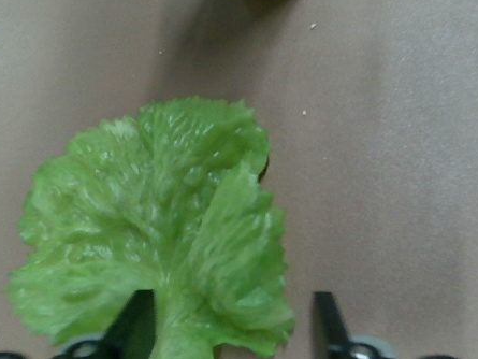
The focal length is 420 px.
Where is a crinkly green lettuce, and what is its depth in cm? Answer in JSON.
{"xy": [155, 235], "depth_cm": 16.9}
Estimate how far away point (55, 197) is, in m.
0.183
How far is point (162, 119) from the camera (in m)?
0.179
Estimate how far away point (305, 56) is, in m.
0.188
